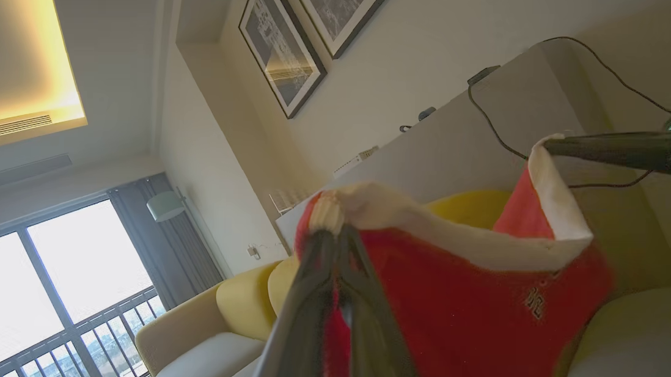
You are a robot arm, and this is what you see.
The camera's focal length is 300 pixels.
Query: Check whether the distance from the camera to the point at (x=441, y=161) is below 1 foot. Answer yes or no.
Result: No
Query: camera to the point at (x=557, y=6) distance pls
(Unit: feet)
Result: It's 2.5 feet away.
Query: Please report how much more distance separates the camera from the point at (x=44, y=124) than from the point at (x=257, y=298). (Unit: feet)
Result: Around 2.6 feet deeper.
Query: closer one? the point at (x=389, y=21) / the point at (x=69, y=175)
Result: Going with the point at (x=389, y=21).
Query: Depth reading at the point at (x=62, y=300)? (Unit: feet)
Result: Estimated at 9.3 feet.
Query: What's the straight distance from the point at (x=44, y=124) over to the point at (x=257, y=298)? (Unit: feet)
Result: About 7.8 feet apart.
